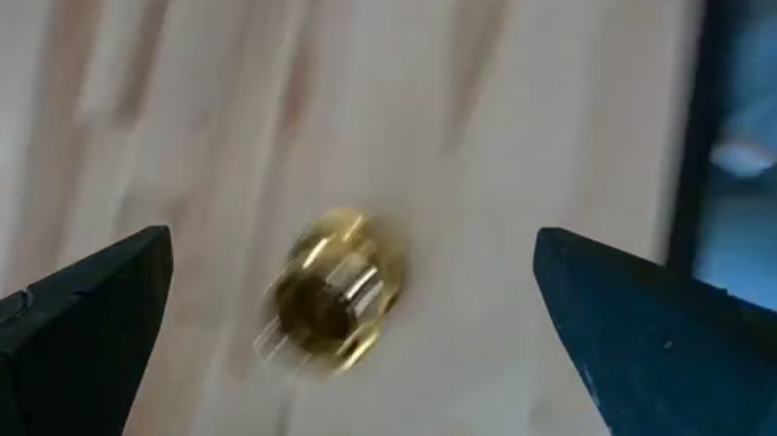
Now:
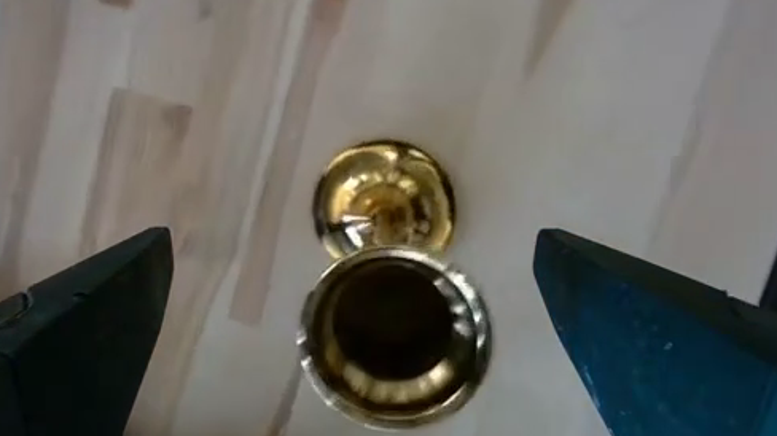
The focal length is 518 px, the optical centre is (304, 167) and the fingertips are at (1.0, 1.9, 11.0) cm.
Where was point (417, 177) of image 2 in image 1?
[372, 242]
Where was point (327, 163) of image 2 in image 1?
[299, 233]
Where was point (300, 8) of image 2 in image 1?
[268, 124]
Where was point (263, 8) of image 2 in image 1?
[241, 121]
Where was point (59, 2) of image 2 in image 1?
[80, 126]
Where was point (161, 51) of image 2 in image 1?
[163, 156]
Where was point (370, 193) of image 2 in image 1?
[335, 255]
